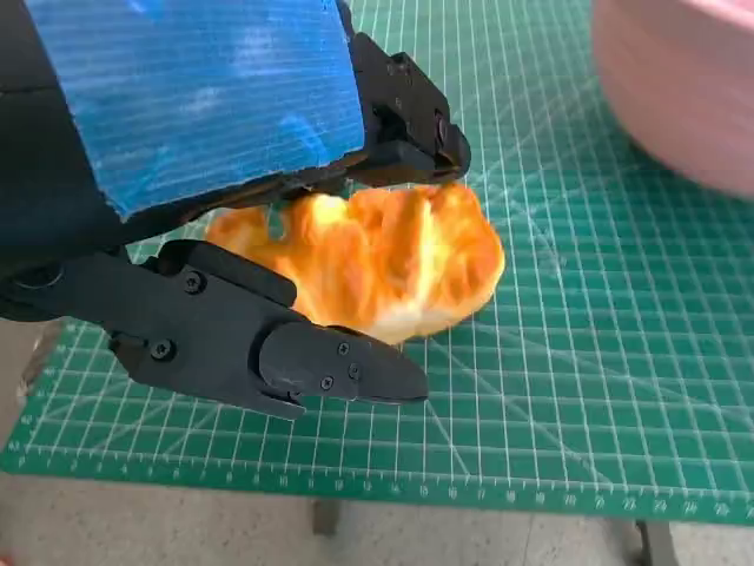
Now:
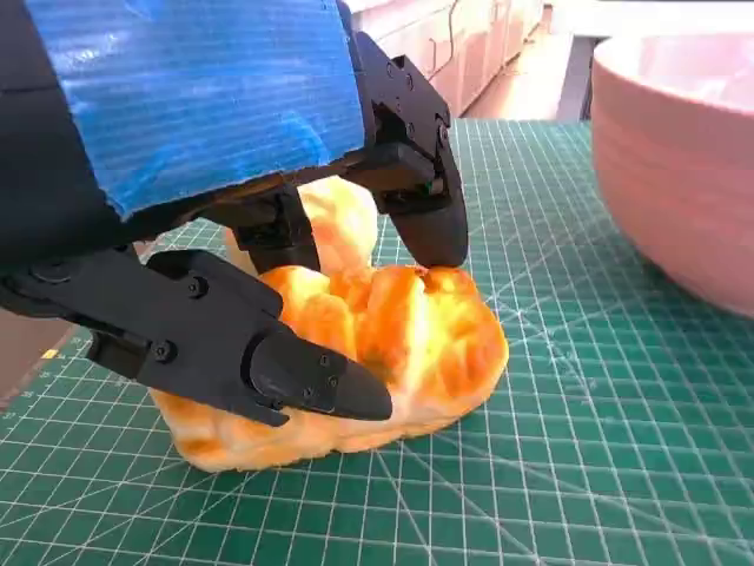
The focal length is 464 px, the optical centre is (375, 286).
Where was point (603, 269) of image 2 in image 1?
[590, 142]
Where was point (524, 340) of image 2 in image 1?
[508, 219]
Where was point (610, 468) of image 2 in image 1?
[568, 330]
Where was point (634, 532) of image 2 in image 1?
[579, 377]
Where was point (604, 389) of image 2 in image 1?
[573, 263]
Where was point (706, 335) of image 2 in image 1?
[672, 209]
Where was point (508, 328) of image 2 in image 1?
[495, 209]
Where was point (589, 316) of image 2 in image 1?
[570, 193]
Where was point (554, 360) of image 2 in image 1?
[533, 237]
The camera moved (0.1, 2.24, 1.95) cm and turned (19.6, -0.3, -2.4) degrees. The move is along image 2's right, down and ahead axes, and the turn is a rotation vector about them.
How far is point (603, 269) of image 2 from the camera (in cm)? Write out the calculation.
Same point in image 1: (590, 142)
Lens distortion: small
Without the rotation = (590, 142) rotated by (-19.6, 0.3, 2.4) degrees = (586, 314)
Disparity in y = 314 - 269 = 45 px
Pixels from centre = 314 - 286 = 28 px
Depth = (focal length × move down - pixels from centre × move ahead) / disparity = (464 × 2.24 - 28 × 1.95) / 45 = (1039.36 - 54.6) / 45 = 984.76 / 45 = 21.9 cm
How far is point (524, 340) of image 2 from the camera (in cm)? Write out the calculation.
Same point in image 1: (508, 219)
Lens distortion: small
Without the rotation = (508, 219) rotated by (-19.6, 0.3, 2.4) degrees = (512, 385)
Disparity in y = 385 - 340 = 45 px
Pixels from centre = 385 - 286 = 99 px
Depth = (focal length × move down - pixels from centre × move ahead) / disparity = (464 × 2.24 - 99 × 1.95) / 45 = (1039.36 - 193.05) / 45 = 846.31 / 45 = 18.8 cm
